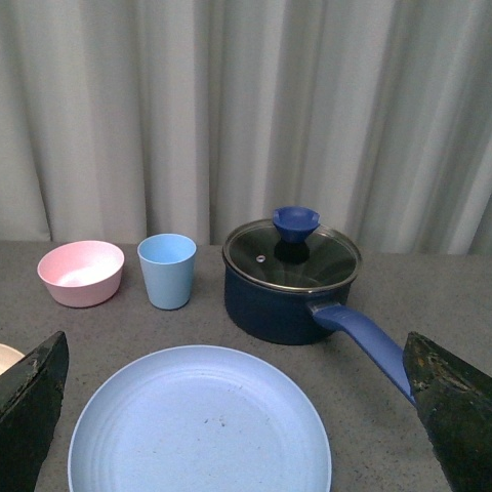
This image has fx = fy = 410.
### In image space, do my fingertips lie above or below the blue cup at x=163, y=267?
The fingertips appear below the blue cup at x=163, y=267 in the image.

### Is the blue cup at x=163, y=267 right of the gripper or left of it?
Should be left.

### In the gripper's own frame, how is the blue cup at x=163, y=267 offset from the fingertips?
It's 1.9 in to the left, 8.1 in down and 14.1 in forward.

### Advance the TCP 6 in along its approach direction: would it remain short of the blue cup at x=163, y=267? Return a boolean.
true

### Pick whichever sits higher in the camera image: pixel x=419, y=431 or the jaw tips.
In the camera image, the jaw tips appear higher than pixel x=419, y=431.

